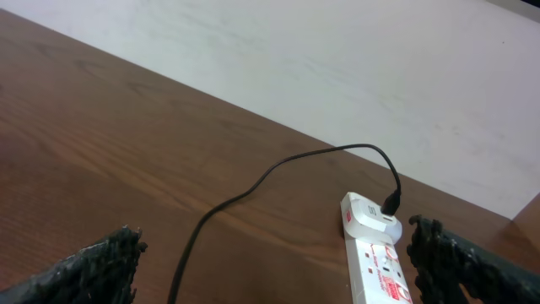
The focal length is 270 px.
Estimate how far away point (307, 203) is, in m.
0.402
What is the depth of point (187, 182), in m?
0.356
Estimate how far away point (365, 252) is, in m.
0.323
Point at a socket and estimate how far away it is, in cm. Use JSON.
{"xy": [381, 274], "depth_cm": 29.7}
